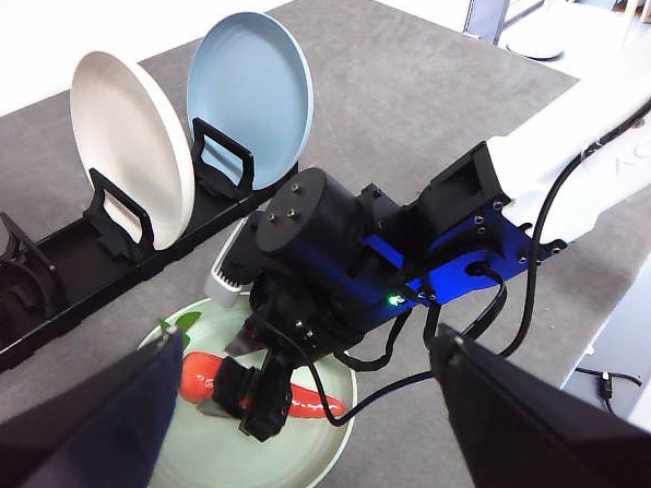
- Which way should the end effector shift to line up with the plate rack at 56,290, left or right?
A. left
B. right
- A
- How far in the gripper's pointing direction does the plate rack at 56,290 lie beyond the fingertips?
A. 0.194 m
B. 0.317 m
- B
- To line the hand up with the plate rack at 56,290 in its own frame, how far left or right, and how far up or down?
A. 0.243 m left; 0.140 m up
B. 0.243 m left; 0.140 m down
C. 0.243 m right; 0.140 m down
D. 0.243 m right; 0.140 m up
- B
